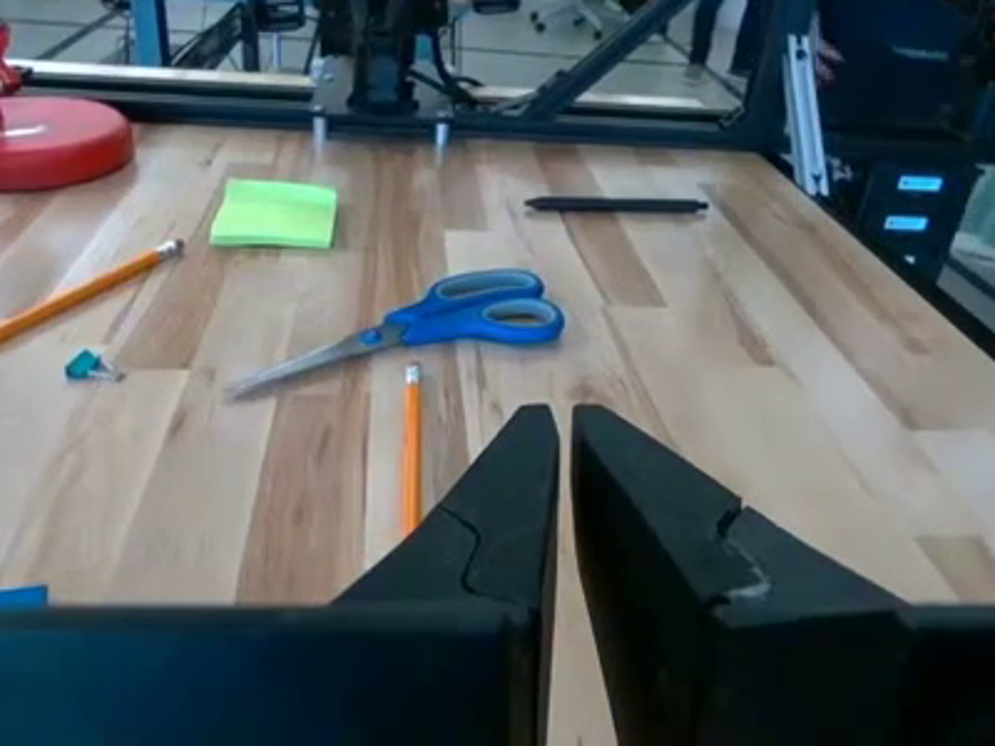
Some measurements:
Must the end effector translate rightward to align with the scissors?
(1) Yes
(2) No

(2) No

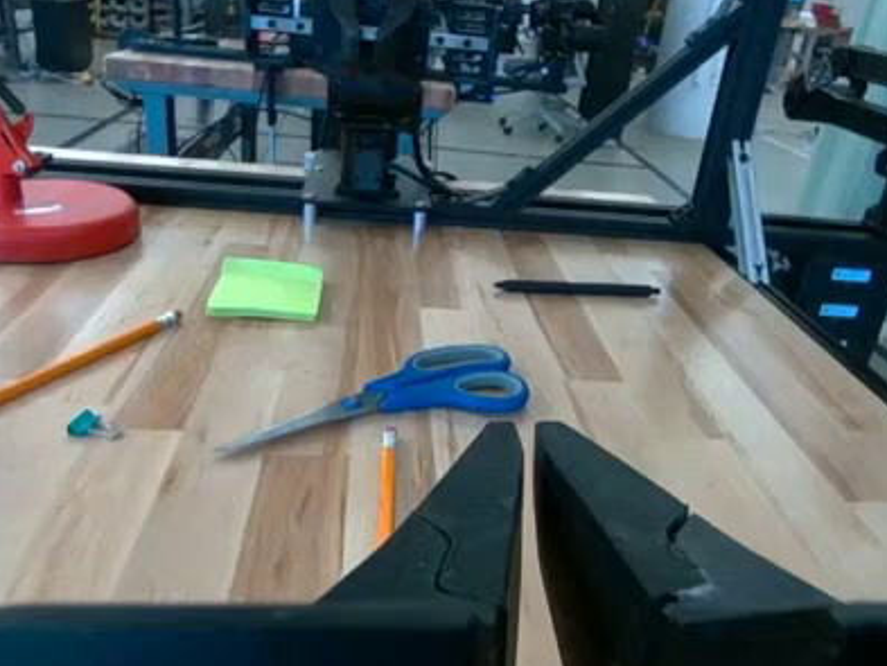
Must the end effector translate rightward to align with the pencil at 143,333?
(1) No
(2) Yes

(1) No

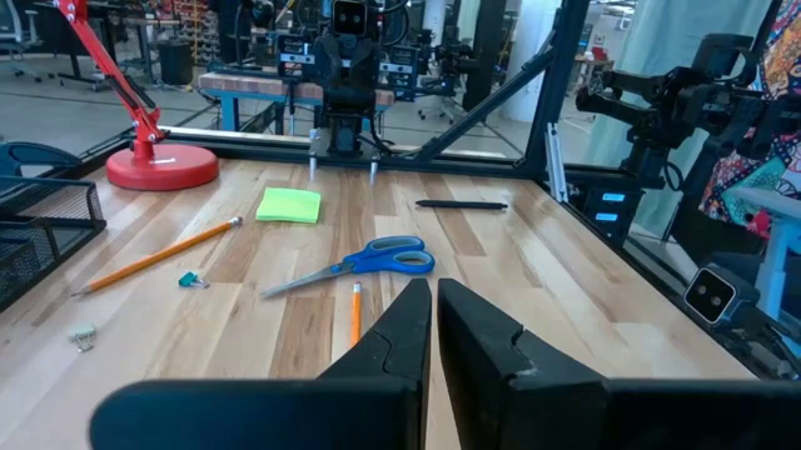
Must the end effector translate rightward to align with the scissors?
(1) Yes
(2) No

(2) No

